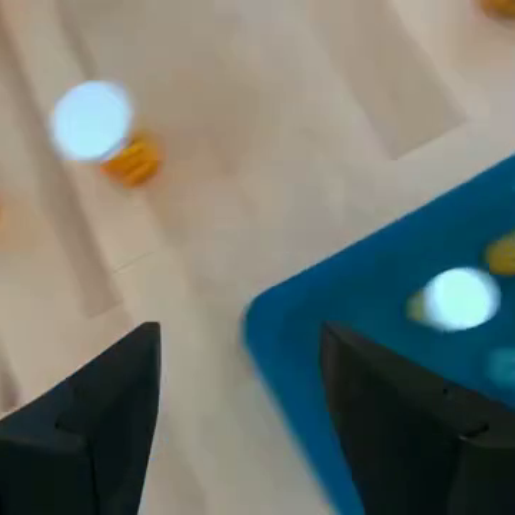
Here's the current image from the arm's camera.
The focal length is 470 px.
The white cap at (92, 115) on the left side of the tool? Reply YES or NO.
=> YES
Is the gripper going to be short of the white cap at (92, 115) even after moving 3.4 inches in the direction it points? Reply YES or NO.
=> YES
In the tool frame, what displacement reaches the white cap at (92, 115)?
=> 2.6 inches left, 1.6 inches up, 6.6 inches forward
